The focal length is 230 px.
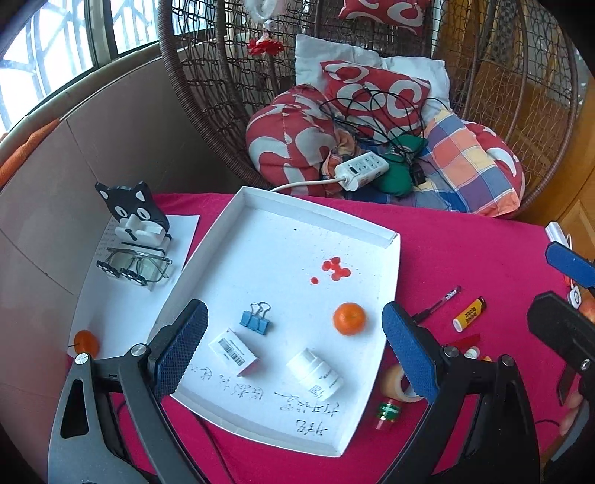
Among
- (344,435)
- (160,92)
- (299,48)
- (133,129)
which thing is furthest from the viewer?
(299,48)

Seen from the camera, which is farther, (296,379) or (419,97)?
(419,97)

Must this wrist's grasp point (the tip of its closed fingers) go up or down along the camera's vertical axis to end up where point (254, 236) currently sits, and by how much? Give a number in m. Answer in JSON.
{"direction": "up", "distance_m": 0.045}

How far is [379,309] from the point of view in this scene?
0.28m

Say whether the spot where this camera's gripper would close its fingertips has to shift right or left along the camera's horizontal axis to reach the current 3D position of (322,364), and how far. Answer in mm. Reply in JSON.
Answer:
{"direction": "right", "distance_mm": 30}

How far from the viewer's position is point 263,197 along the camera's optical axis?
1.150 ft

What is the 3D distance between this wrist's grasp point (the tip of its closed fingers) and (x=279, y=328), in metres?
0.16

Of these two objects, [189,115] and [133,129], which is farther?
[133,129]

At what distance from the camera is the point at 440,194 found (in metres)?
0.46

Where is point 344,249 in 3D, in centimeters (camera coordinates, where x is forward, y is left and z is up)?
(33.5, -7.4, -0.9)

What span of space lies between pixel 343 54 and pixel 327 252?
2.306ft

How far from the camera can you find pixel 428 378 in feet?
0.20

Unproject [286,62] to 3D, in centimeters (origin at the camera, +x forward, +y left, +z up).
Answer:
(56.2, 2.6, 57.5)

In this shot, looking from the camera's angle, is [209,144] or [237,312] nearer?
[237,312]

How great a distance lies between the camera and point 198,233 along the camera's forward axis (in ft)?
1.12

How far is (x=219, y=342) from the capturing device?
225 millimetres

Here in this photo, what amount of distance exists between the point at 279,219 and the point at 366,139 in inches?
17.87

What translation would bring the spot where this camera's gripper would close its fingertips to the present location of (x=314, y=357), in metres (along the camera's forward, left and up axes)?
(0.094, -0.022, -0.088)

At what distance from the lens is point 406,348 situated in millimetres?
81

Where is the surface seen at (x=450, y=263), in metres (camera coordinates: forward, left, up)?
(0.324, -0.267, -0.034)

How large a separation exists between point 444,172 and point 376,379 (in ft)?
1.73

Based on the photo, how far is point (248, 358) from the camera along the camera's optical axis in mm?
218

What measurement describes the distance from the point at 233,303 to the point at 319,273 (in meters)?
0.12

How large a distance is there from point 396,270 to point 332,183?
0.21 m

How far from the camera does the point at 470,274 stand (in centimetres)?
31.1

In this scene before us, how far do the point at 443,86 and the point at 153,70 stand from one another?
0.90 metres

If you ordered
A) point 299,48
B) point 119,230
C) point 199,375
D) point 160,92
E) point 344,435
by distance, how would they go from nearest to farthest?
point 344,435 < point 199,375 < point 119,230 < point 160,92 < point 299,48
